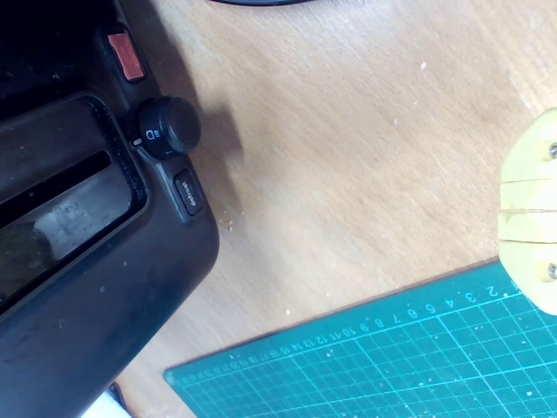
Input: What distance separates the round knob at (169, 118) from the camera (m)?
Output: 0.246 m.
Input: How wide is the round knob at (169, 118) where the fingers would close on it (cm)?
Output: 3.6 cm.
